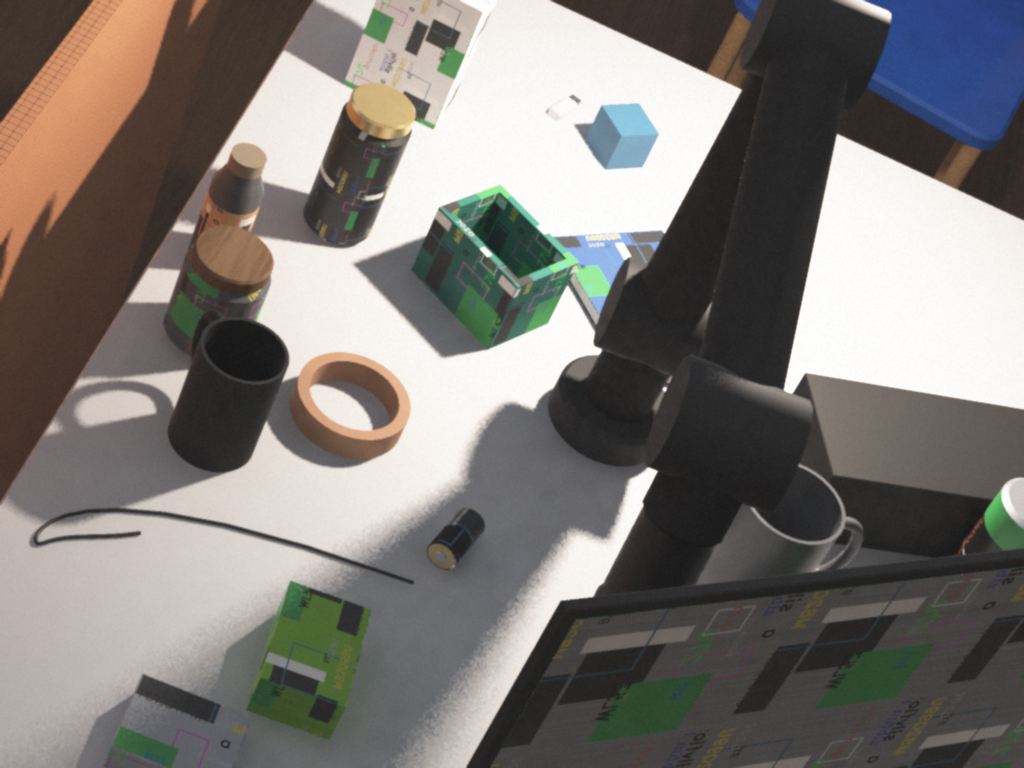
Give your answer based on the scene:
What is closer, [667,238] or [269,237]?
[667,238]

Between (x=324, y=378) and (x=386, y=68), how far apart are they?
1.271 ft

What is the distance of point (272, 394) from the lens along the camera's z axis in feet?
6.18

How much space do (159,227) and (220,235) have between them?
5.133ft

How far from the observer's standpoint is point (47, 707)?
67.68 inches

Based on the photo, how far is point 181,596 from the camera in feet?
6.00

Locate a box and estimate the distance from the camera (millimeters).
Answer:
(176,730), 1712 millimeters

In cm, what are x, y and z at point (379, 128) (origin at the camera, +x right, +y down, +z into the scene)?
(-11.1, -21.3, 206.1)

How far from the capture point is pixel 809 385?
211.3 cm

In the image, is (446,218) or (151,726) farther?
(446,218)

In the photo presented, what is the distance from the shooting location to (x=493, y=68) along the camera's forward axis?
2413 mm

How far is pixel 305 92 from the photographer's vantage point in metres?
2.29

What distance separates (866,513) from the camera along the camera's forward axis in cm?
208.5

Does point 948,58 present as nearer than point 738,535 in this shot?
No

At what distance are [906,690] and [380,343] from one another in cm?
69.4

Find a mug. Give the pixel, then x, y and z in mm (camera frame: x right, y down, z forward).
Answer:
(227, 391), at (-215, 6, 1862)

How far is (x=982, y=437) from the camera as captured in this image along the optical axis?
2.14 metres

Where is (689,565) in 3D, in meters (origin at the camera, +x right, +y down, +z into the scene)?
(0.118, 0.120, 1.638)

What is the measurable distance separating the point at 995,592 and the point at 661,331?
564mm
